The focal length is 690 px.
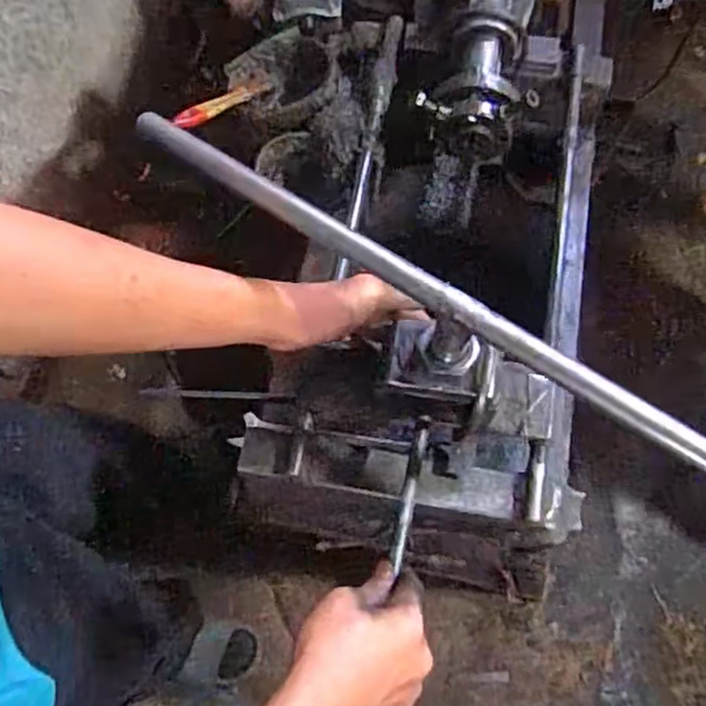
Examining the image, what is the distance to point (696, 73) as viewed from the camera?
161.4 centimetres

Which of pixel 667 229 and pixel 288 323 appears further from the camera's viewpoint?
pixel 667 229

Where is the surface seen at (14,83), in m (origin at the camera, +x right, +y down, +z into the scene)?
(-0.575, -0.459, 1.164)

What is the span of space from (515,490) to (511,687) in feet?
2.52

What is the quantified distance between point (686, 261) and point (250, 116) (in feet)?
3.58

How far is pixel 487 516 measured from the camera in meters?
0.58

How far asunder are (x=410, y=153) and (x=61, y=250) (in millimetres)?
535

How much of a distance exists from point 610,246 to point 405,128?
0.85 metres

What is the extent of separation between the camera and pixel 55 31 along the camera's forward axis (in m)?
1.25

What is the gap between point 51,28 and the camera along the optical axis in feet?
4.06

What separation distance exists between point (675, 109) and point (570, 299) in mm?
1143

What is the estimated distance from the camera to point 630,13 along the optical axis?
63.51 inches

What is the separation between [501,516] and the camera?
572mm

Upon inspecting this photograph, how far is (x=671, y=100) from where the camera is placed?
162.4cm

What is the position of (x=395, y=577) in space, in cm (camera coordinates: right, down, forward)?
(3.0, 15.9, 49.5)

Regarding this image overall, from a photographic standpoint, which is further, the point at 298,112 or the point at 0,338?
the point at 298,112

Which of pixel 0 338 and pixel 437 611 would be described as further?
pixel 437 611

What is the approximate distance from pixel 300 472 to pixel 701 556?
100.8 centimetres

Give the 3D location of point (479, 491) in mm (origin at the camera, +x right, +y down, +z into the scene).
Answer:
(108, 117, 585)

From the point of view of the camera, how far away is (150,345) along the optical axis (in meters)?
0.42

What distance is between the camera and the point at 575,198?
792 mm

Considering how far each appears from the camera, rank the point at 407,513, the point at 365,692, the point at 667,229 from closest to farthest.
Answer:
the point at 365,692, the point at 407,513, the point at 667,229

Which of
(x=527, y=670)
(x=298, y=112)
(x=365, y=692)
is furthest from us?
(x=527, y=670)
